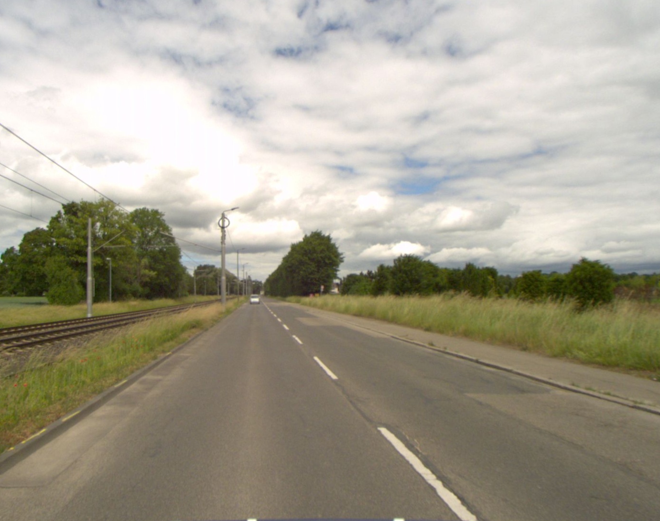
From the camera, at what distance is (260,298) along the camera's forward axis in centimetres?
7619

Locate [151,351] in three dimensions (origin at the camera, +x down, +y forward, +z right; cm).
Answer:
(245, 1109, -492)

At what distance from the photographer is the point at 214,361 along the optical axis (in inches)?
426

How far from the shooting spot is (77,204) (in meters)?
58.1

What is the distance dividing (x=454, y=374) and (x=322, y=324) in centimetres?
1519

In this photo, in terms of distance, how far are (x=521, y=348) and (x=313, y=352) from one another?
5546 millimetres

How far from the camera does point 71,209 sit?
5719 centimetres

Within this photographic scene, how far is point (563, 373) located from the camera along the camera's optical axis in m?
9.76

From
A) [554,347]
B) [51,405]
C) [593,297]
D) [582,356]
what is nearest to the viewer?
[51,405]

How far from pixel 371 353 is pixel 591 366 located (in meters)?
5.09

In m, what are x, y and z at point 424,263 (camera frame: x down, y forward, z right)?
(0.42, 39.80, 7.76)

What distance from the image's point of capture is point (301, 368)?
991cm

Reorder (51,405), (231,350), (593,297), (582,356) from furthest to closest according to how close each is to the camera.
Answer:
(593,297)
(231,350)
(582,356)
(51,405)

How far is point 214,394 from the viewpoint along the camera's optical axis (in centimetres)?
721

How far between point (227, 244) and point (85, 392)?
101 ft

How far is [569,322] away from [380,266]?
40.7 metres

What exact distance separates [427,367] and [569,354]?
3192mm

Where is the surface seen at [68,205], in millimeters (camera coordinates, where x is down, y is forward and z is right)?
(-8081, 57705, -37553)

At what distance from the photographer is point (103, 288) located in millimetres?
55974

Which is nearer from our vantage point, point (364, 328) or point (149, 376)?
point (149, 376)

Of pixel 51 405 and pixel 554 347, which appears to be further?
pixel 554 347

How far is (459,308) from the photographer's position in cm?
2147

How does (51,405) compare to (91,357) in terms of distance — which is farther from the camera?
(91,357)
